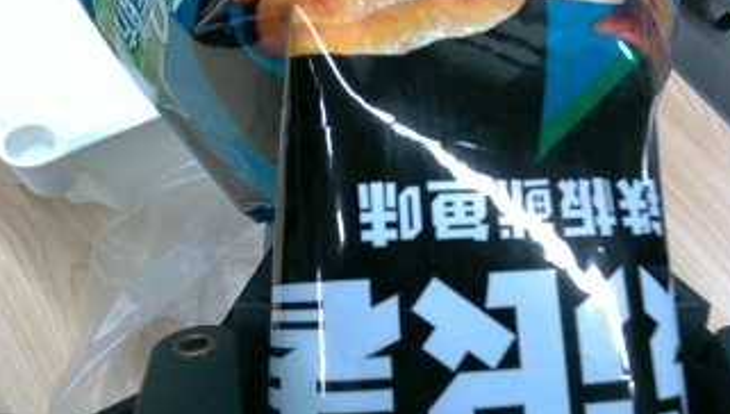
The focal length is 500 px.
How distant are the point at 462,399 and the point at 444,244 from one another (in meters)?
0.02

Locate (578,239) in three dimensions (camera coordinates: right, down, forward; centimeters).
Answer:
(2.7, 0.4, 6.0)

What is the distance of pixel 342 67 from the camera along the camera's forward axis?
0.06 metres

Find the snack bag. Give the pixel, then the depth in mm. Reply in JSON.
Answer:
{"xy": [471, 292], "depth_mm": 60}

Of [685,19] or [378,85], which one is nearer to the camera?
[378,85]

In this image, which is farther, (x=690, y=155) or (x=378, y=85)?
(x=690, y=155)

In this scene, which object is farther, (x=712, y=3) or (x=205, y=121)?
(x=712, y=3)

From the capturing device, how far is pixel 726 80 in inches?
56.79

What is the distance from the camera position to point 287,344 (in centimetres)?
6.3

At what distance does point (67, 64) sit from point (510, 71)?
30.1 cm

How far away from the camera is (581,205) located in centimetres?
6.1

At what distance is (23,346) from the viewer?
22.6 cm

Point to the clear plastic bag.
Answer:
(164,258)

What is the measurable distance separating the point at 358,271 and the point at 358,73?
0.99 inches

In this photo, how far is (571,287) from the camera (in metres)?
0.06

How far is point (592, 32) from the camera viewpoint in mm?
63

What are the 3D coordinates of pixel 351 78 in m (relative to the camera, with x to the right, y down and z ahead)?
(-0.002, -0.016, 0.064)

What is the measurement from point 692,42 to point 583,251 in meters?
1.83

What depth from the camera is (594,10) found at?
0.06 metres
